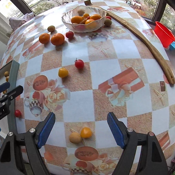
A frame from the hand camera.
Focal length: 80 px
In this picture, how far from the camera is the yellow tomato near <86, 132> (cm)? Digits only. 13.6
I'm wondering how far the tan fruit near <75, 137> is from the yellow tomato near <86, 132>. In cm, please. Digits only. 2.2
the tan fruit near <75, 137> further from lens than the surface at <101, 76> no
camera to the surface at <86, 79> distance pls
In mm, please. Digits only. 174
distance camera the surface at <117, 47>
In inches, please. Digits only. 7.1
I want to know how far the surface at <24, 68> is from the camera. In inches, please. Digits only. 8.3
